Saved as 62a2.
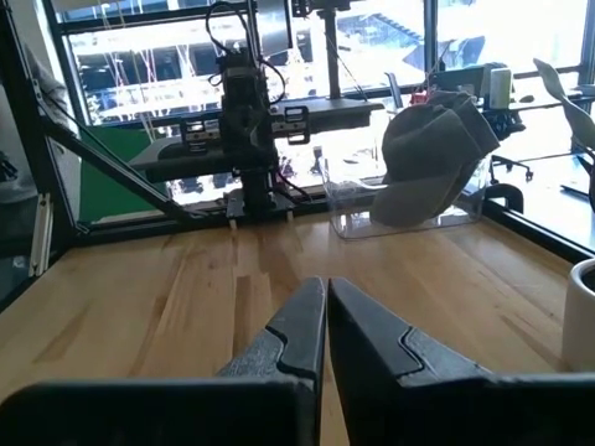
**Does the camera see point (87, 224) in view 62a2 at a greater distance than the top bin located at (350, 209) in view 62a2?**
yes

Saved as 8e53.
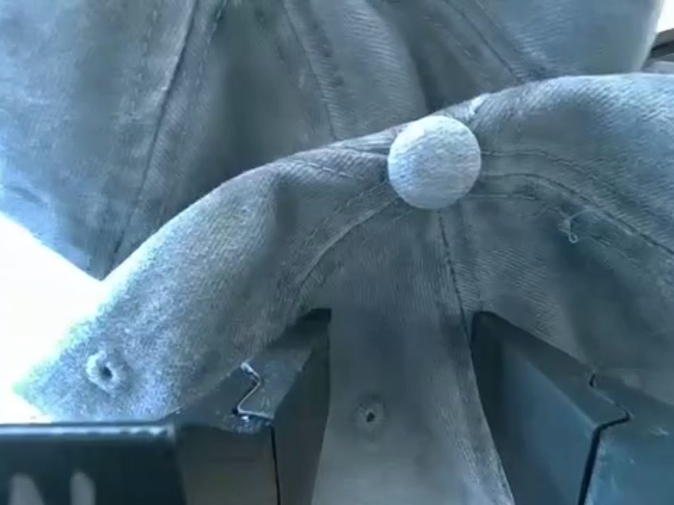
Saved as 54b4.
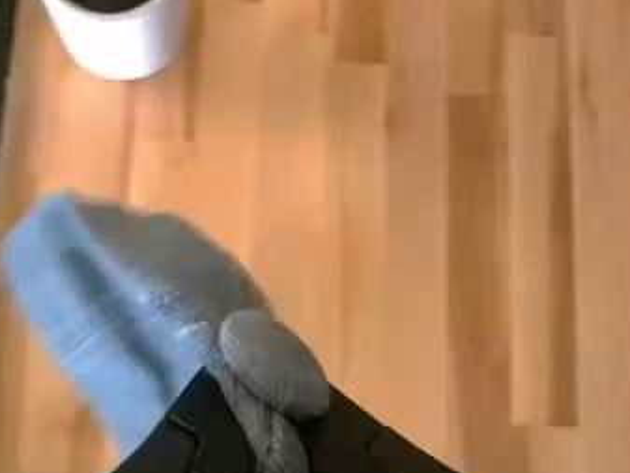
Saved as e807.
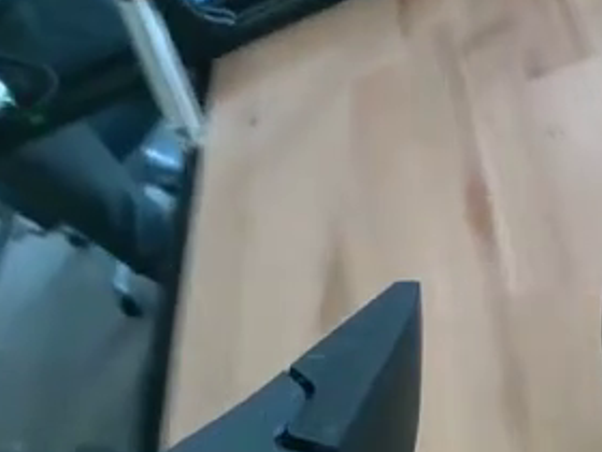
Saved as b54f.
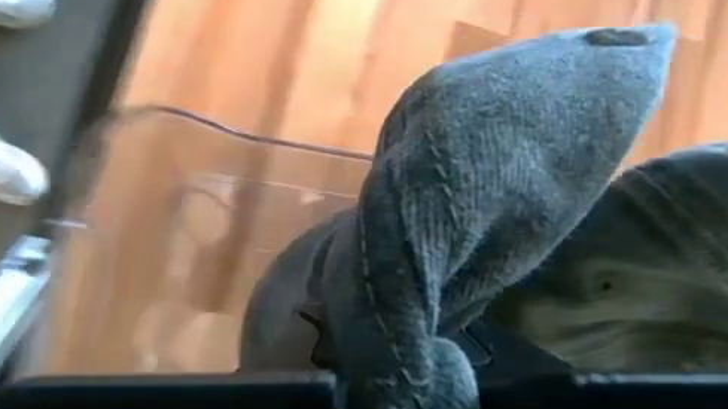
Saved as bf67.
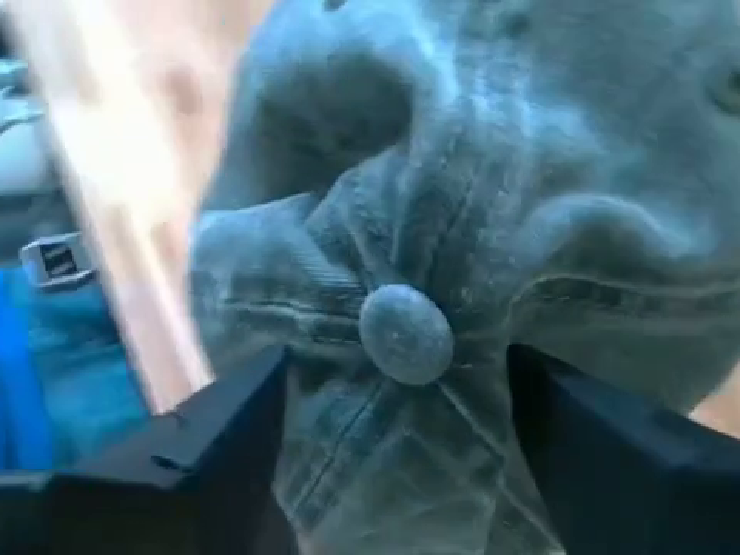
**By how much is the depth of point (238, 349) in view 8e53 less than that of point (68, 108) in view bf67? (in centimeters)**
33.7 centimetres

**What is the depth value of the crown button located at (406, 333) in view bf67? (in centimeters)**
approx. 9.3 centimetres

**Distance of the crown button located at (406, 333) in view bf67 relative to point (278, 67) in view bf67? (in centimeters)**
approx. 6.3 centimetres

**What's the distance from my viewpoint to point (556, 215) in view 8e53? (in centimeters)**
approx. 9.2 centimetres

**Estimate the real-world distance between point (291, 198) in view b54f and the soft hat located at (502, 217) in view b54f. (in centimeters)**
approx. 21.6 centimetres

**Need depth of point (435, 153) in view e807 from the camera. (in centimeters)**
approx. 46.1 centimetres

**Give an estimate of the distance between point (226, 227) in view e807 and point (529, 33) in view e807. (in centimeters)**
approx. 26.3 centimetres

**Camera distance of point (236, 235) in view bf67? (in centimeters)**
approx. 11.2 centimetres

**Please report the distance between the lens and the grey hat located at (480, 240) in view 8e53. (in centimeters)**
approx. 9.7 centimetres

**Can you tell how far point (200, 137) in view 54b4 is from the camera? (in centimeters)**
approx. 42.9 centimetres

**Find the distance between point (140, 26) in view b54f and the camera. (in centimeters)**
approx. 28.1 centimetres

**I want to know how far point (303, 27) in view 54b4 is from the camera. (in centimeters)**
approx. 45.8 centimetres

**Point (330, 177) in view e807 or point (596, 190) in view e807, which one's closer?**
point (596, 190) in view e807

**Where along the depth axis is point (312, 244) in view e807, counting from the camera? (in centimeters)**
approx. 47.9 centimetres

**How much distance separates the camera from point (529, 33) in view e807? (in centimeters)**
approx. 47.1 centimetres

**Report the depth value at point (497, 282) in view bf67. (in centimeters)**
approx. 9.2 centimetres

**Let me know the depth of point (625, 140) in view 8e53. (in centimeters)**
approx. 8.3 centimetres

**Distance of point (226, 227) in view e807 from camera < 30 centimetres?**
no

